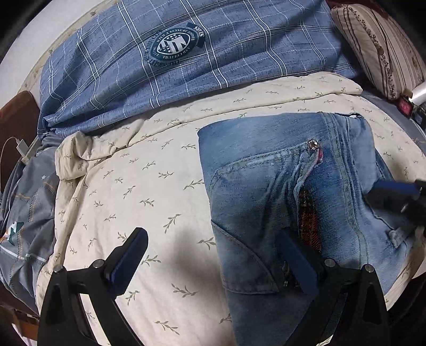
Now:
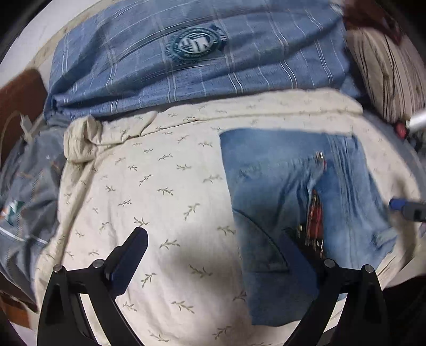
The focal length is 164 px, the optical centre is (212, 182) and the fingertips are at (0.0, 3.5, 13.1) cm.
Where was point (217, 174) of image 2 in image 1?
[199, 179]
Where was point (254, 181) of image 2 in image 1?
[233, 184]
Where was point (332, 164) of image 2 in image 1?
[330, 153]
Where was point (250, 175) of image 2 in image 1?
[228, 177]
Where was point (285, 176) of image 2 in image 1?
[270, 175]
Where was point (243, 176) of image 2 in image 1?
[220, 179]
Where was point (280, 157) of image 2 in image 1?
[264, 151]
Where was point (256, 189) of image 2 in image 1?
[235, 194]
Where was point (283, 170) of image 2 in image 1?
[269, 167]
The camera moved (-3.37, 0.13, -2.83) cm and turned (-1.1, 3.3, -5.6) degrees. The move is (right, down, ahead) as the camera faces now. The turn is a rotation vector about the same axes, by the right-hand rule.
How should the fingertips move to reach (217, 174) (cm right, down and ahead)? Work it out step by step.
Same point in image 1: (199, 179)
Lens distortion: small
Corrected for the turn = (199, 179) rotated by (1.1, -3.3, 5.6) degrees = (190, 174)
Shift in x = 190 − 217 = -27 px
Pixels from centre = 190 − 212 = -22 px
Depth = (focal length × move right − pixels from centre × move ahead) ÷ shift = (164 × (-3.37) − (-22) × (-2.83)) ÷ (-27) = (-552.68 − 62.26) ÷ (-27) = -614.94 ÷ (-27) = 22.8 cm
Right of the camera = (x − centre x) × depth ÷ focal length = (217 − 212) × 22.8 ÷ 164 = 0.7 cm
Down from the camera = (y − centre y) × depth ÷ focal length = (174 − 182) × 22.8 ÷ 164 = -1.1 cm
Offset = (right, down, depth) − fingertips = (0.7, -1.1, 22.8) − (0.0, 3.5, 13.1) = (0.7, -4.6, 9.7) cm
Between the fingers? no
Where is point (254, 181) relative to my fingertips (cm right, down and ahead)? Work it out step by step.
Same point in image 1: (233, 184)
Lens distortion: small
Corrected for the turn = (233, 184) rotated by (1.1, -3.3, 5.6) degrees = (223, 182)
Shift in x = 223 − 254 = -31 px
Pixels from centre = 223 − 212 = 11 px
Depth = (focal length × move right − pixels from centre × move ahead) ÷ shift = (164 × (-3.37) − 11 × (-2.83)) ÷ (-31) = (-552.68 − (-31.13)) ÷ (-31) = -521.55 ÷ (-31) = 16.8 cm
Right of the camera = (x − centre x) × depth ÷ focal length = (254 − 212) × 16.8 ÷ 164 = 4.3 cm
Down from the camera = (y − centre y) × depth ÷ focal length = (181 − 182) × 16.8 ÷ 164 = -0.1 cm
Offset = (right, down, depth) − fingertips = (4.3, -0.1, 16.8) − (0.0, 3.5, 13.1) = (4.3, -3.6, 3.7) cm
Between the fingers? no
